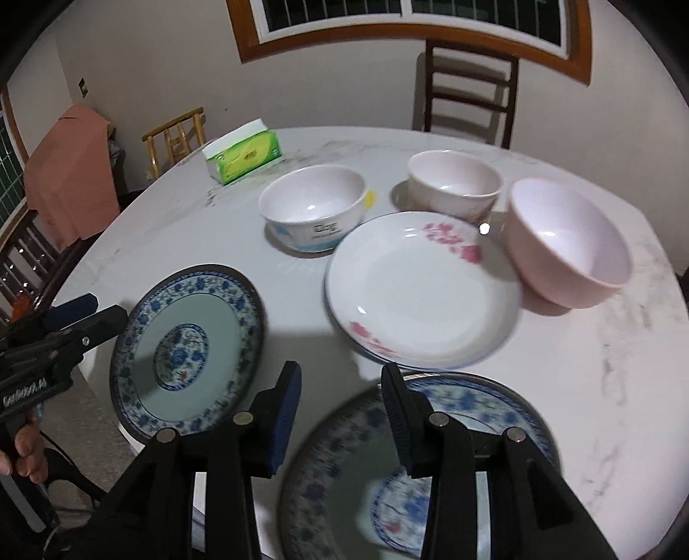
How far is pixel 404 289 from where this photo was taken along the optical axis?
24.2 cm

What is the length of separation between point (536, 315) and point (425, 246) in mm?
136

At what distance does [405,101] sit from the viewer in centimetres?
84.9

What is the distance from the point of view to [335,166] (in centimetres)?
28.0

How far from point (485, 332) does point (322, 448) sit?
0.154 metres

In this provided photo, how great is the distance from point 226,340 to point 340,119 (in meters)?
1.147

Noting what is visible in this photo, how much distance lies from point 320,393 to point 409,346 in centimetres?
7.9

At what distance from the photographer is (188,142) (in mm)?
1191

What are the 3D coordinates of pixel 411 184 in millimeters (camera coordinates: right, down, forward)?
(78, -126, 266)

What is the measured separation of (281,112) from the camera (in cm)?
102.7

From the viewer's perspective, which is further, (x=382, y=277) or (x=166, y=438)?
(x=382, y=277)

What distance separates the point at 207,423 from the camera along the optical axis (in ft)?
0.584

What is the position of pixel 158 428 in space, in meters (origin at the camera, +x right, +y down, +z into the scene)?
(-0.160, 0.115, 0.171)

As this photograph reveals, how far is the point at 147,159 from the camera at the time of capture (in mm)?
1502

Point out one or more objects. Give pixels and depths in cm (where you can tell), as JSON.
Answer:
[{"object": "yellow chair", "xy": [177, 134], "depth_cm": 109.8}, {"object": "round white marble table", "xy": [603, 345]}, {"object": "cream bowl", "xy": [452, 181], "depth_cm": 30.5}, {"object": "tilted pink bowl", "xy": [564, 241], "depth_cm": 23.1}, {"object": "dark wooden chair", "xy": [470, 99], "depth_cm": 66.2}, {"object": "green tissue pack", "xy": [243, 157], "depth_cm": 41.4}]

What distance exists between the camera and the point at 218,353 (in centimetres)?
21.9

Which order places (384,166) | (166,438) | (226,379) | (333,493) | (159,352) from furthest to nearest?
(384,166), (159,352), (226,379), (333,493), (166,438)

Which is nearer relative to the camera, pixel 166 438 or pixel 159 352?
pixel 166 438
